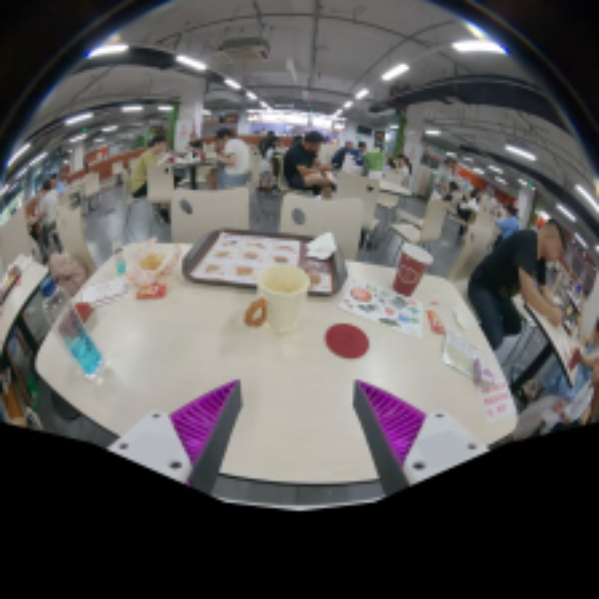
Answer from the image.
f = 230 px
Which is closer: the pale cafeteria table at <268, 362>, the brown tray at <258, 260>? the pale cafeteria table
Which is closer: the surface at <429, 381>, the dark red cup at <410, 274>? the surface at <429, 381>
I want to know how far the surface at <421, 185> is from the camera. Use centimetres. 540.2 cm
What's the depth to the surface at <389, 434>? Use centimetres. 8.5 cm
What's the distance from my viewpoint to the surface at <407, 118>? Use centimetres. 455.0 cm
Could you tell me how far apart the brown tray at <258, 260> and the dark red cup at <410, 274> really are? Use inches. 16.0 in
